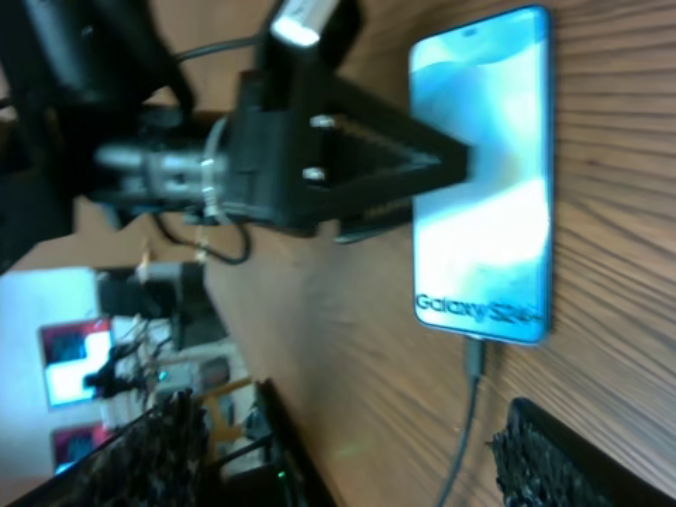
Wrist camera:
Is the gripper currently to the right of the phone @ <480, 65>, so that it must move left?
No.

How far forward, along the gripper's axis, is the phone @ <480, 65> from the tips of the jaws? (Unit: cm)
Approximately 17.6 centimeters.

